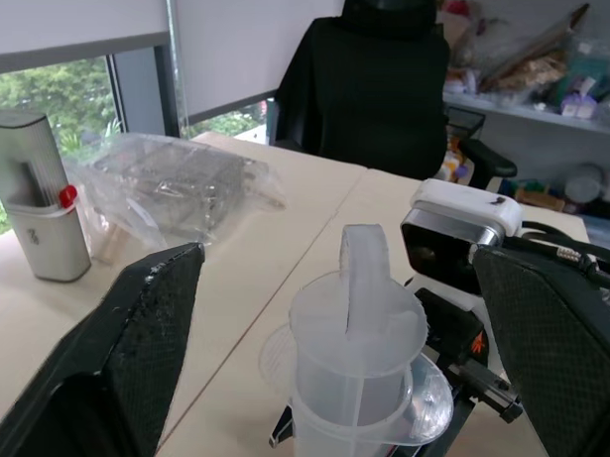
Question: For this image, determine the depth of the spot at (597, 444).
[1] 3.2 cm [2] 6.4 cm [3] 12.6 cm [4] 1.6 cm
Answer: 2

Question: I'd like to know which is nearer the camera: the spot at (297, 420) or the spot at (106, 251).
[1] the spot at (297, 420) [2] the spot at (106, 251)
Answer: 1

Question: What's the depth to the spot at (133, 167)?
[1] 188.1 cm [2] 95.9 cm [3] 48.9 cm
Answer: 3

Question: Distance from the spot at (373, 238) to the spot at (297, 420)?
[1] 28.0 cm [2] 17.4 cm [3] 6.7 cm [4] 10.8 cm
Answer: 3

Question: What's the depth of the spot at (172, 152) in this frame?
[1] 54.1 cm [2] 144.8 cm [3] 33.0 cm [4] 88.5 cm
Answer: 1

